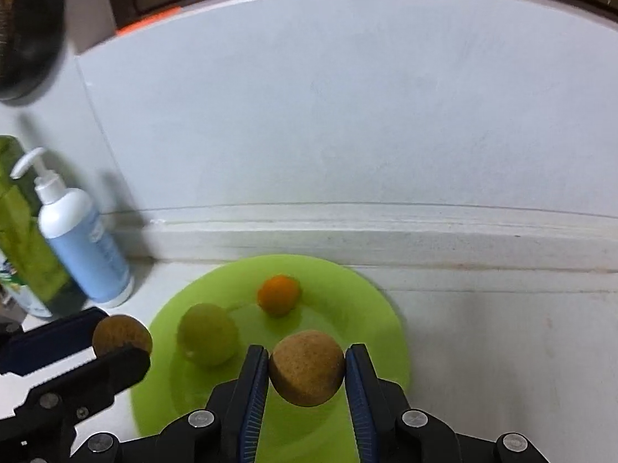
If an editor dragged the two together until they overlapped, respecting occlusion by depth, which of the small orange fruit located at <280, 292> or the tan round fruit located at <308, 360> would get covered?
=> the small orange fruit
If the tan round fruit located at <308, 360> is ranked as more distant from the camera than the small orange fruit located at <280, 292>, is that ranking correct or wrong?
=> wrong
